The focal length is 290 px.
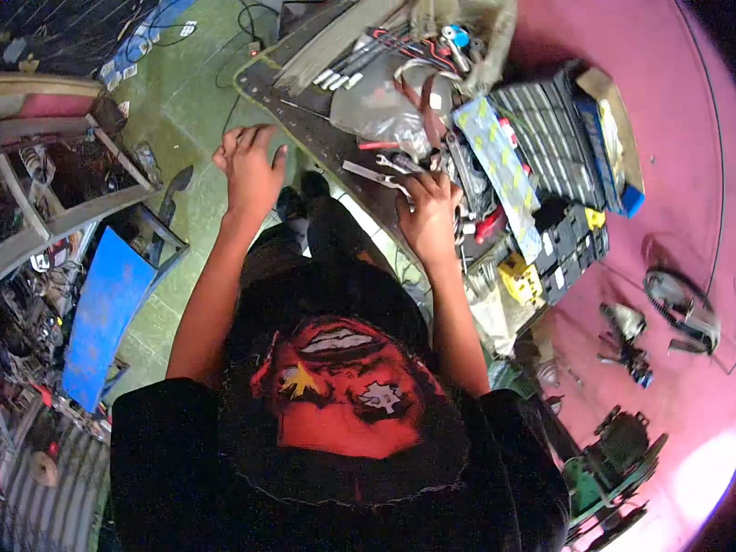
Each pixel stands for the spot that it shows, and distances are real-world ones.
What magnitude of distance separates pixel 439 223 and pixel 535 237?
1.140 ft

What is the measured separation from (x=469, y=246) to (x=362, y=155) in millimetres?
330

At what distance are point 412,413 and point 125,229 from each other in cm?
148.7

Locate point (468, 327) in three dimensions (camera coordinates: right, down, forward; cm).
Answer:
(14.8, 7.5, 39.5)

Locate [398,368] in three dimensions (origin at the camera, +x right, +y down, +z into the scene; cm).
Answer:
(3.5, 10.3, 30.5)

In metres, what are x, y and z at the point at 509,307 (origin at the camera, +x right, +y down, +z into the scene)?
(0.419, 0.091, 0.759)

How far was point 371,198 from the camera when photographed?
1.701ft

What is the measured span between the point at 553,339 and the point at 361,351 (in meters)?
1.619

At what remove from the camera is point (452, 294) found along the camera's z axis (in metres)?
0.390

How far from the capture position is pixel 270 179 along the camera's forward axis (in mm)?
351

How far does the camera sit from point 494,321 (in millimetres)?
679

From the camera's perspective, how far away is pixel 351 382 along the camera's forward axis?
29.2 centimetres

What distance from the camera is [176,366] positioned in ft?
0.912

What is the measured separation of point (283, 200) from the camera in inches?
47.68

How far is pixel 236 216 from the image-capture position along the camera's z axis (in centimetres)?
34.3

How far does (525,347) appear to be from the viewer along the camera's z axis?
1.369 m

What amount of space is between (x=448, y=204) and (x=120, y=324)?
115.4 cm

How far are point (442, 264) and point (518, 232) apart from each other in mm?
278
